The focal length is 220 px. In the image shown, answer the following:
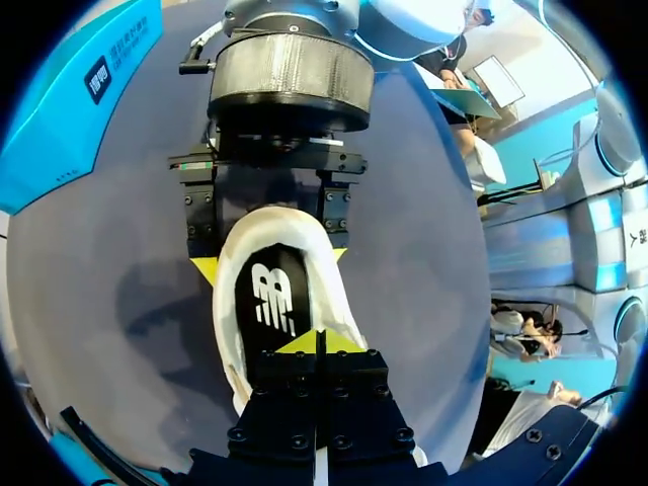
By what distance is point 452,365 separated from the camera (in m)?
0.276

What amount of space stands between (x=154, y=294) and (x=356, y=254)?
21.7 cm

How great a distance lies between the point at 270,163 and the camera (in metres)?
0.120

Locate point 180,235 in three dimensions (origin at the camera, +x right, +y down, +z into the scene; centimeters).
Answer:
(-13.5, -1.2, 17.2)

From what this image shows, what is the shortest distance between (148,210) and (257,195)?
4.71 inches

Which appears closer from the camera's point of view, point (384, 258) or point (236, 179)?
point (236, 179)

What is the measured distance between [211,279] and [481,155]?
63.88 inches

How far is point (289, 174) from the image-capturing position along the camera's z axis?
0.220 m

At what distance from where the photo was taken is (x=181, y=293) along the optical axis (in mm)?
166

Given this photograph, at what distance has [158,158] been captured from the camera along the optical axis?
16.8 cm

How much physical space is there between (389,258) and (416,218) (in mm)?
80

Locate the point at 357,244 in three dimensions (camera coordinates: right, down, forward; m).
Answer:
(0.040, -0.004, 0.238)

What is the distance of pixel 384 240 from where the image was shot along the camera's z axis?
252mm

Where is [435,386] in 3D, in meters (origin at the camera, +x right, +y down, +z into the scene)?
(0.185, 0.226, 0.259)

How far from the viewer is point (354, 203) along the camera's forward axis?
244 millimetres

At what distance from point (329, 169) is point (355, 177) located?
22 mm

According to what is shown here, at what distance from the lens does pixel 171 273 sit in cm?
16.4

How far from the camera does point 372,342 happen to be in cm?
22.7

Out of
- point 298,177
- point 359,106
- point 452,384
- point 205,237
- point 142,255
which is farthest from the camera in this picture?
point 452,384

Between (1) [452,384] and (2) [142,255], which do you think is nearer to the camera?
(2) [142,255]

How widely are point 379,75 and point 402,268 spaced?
1.247 ft

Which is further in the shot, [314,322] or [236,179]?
[236,179]

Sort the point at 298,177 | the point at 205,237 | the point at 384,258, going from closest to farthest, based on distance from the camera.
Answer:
the point at 205,237 → the point at 298,177 → the point at 384,258
